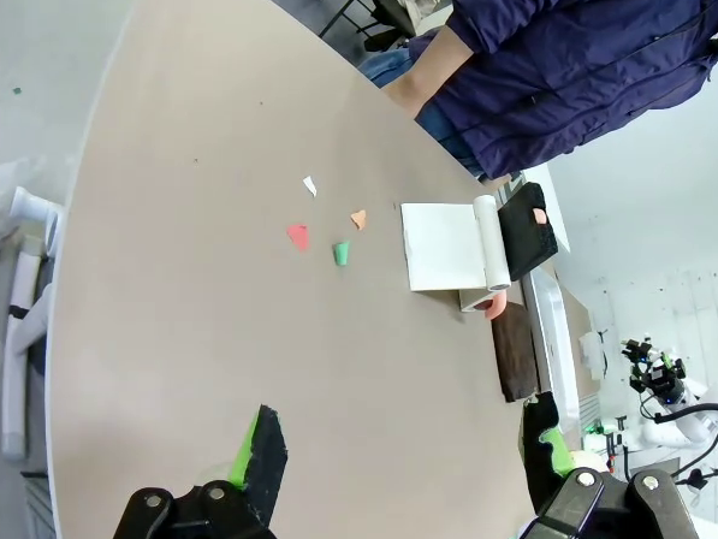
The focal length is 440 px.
(1) Taking depth into account, what's the distance between the spot at pixel column 194, row 448 and the spot at pixel column 443, row 336 (inches)?
Solution: 13.1 inches
(2) What distance is the spot at pixel column 194, row 448 from the camera at (inches)?
Solution: 8.5 inches
(3) I want to know how far the spot at pixel column 443, row 336 is from the camera. [inches]
Solution: 19.3 inches
(4) does the camera sit more than 20 inches from the spot at pixel column 255, row 242
Answer yes or no.
Solution: no
(5) What's the range from the camera to the spot at pixel column 402, row 4 (inches)?
Solution: 93.7 inches
(6) What depth would a depth sensor at the camera report for the spot at pixel column 295, row 525 (inches)?
Solution: 9.9 inches
(7) How far is the spot at pixel column 500, row 243 from me, looking through this camera (inches)?
Solution: 18.2 inches
(8) What is the distance between the spot at pixel column 500, row 243 and the spot at pixel column 402, row 4, measured point to point (inches)?
Solution: 99.2 inches
